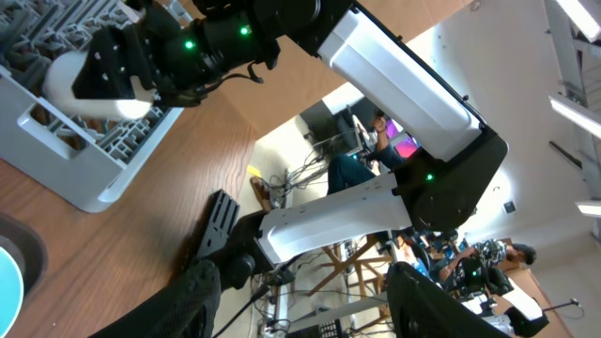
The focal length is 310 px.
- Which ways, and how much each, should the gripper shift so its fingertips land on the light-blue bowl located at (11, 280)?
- Left by 10.2 inches / down by 5.3 inches / forward by 5.0 inches
